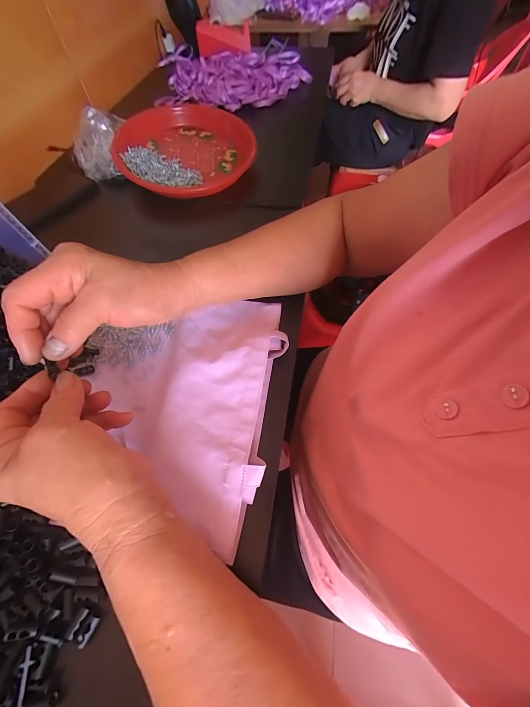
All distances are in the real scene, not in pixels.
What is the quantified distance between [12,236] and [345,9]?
1559 mm

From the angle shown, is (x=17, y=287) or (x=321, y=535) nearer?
(x=17, y=287)

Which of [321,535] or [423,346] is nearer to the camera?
[423,346]

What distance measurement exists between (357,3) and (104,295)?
166.5cm

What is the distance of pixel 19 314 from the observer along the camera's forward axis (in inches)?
7.47

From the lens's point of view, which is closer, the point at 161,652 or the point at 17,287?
the point at 161,652

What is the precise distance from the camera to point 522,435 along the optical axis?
0.144m

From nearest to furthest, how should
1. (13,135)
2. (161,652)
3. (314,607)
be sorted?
1. (161,652)
2. (314,607)
3. (13,135)

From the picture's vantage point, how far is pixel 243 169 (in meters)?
0.462

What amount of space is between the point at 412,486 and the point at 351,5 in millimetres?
1719

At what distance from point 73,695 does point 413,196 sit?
0.454m

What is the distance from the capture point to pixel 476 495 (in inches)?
5.98

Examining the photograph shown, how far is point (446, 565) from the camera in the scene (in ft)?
0.470

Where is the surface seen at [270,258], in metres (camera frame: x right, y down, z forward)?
(0.006, -0.096, 0.284)

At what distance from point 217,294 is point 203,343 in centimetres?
6.5

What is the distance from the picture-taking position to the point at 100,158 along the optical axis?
1.553 ft

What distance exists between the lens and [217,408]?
0.875 feet

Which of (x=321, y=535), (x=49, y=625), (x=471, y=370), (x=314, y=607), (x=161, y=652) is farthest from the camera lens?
(x=314, y=607)

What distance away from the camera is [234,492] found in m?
0.228

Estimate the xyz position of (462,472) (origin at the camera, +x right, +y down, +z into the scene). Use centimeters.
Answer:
(11.5, 6.9, 16.2)

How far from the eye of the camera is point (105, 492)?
0.531 ft

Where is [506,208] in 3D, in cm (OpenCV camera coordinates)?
(13.0, -7.8, 15.0)

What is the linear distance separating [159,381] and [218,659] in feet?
0.697
